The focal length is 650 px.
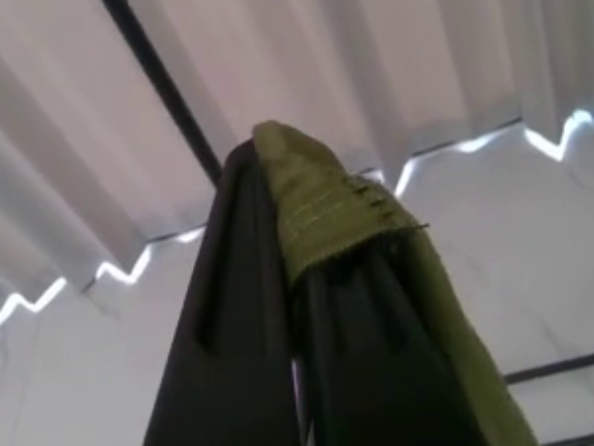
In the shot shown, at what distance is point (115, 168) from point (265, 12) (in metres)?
0.590

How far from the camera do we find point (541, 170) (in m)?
1.615

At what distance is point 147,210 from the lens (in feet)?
5.847

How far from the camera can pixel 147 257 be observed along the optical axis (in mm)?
1887

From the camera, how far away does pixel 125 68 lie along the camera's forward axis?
139.3cm

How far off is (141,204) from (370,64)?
732 mm

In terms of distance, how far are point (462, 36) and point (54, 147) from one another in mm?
1027

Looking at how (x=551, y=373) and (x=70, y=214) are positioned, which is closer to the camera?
(x=551, y=373)

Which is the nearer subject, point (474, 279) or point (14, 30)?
point (14, 30)

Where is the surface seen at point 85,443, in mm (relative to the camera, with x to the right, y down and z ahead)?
(-515, 537, 1549)

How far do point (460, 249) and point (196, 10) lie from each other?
0.816 meters

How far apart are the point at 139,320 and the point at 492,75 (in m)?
1.110

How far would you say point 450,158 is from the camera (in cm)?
173.4

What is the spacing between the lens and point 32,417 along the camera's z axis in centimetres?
165.2

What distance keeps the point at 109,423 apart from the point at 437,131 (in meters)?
1.110

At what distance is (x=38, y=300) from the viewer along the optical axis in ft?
6.302

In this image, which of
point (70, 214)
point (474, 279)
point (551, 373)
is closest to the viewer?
point (551, 373)

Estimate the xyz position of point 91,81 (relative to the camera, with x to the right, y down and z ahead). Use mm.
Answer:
(-480, -331, 1437)

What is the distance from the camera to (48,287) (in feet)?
6.275

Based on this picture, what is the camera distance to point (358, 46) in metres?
1.464

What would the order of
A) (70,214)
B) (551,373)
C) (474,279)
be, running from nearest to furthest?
1. (551,373)
2. (474,279)
3. (70,214)

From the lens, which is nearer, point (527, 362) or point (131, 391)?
point (527, 362)

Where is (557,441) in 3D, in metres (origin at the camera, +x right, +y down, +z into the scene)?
(0.454, 0.381, 1.214)
